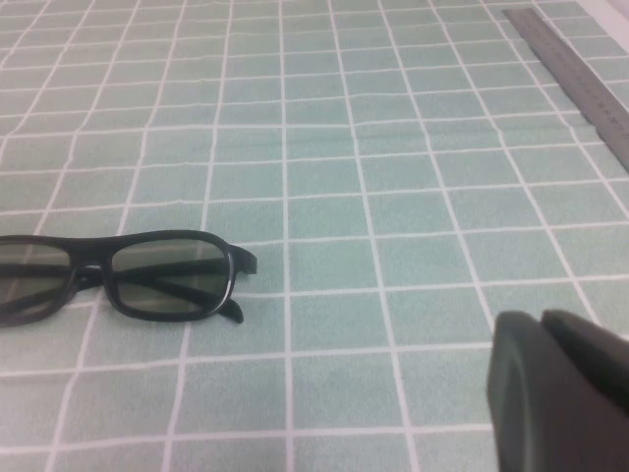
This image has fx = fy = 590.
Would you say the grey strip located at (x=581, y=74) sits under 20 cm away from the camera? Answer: no
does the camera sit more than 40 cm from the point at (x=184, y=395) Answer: no
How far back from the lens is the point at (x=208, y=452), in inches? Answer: 10.0 in
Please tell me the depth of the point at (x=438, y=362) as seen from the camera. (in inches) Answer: 11.1 in
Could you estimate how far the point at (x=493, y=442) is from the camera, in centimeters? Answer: 25.1 cm
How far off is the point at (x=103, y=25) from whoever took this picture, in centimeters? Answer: 60.8 cm
